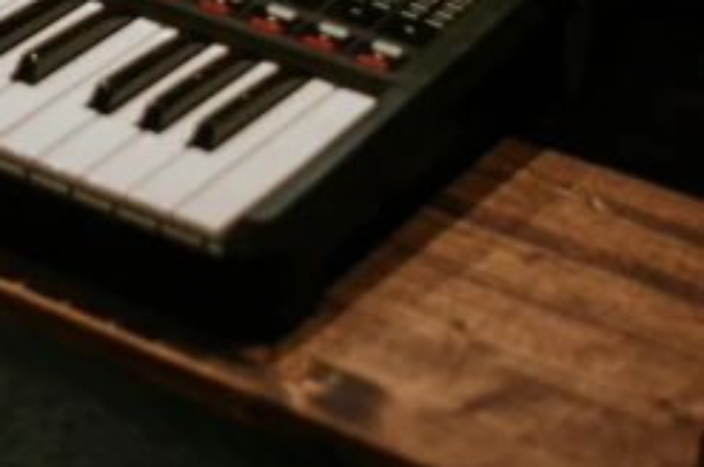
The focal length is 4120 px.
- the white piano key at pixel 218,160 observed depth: 2.0 m.
